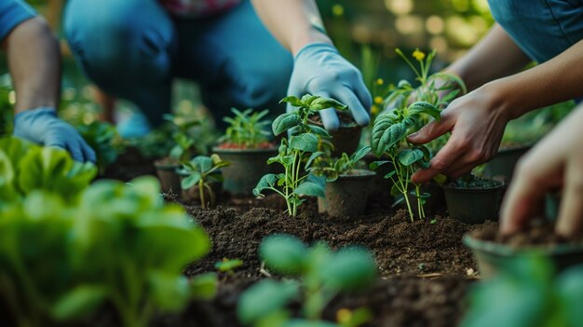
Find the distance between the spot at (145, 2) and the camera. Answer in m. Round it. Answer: 2.1 meters.
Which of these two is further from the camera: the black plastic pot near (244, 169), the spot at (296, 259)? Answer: The black plastic pot near (244, 169).
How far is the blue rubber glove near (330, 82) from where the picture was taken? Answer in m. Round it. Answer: 1.5 meters.
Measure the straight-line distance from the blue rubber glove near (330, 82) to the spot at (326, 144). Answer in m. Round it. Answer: 0.1 meters.
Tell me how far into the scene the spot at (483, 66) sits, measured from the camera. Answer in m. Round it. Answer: 1.7 meters.
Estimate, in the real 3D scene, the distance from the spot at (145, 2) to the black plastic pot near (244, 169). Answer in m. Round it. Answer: 0.6 meters.
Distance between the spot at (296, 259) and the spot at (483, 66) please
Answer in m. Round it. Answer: 1.0 meters.
